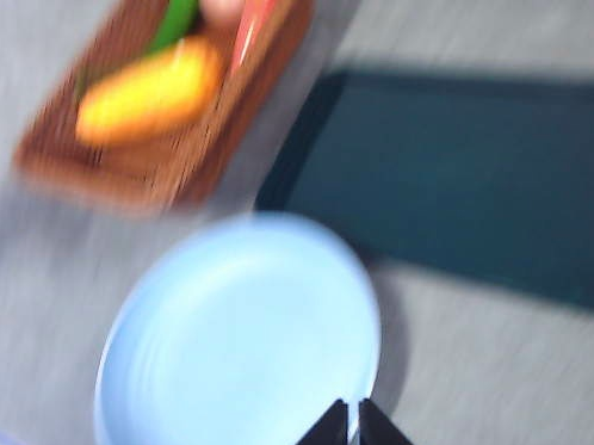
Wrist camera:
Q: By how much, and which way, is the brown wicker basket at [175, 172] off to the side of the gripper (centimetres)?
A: 12.1 centimetres left
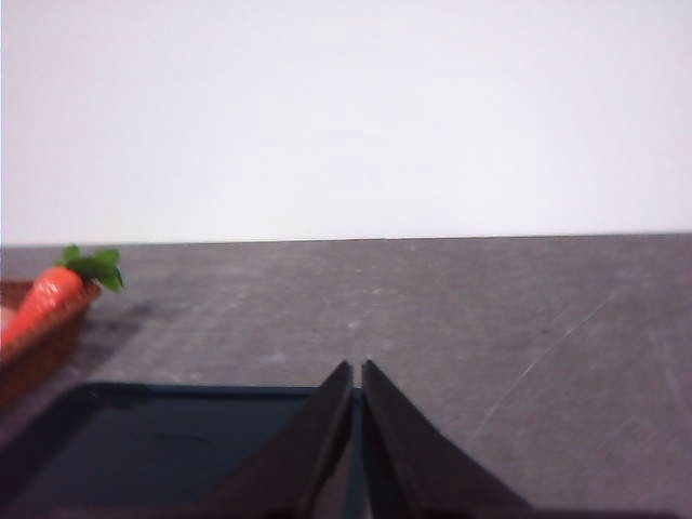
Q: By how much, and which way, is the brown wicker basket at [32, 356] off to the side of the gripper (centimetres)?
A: 27.5 centimetres left
